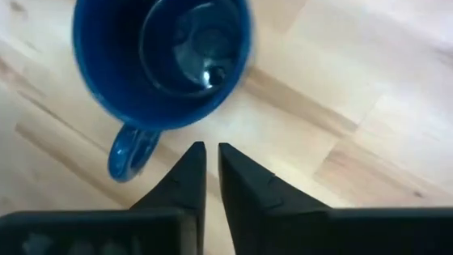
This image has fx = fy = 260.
alignment move for the blue mug, in cm? Leave out the unit. Positive means right and up.
[-3.2, +5.0]
How far in the gripper's pointing direction does the blue mug lie beyond the fingertips, in cm? Leave out the unit.
10.8
how far from the handle at 135,142 are the gripper tips right now
Use cm. Leave out the unit.
7.8
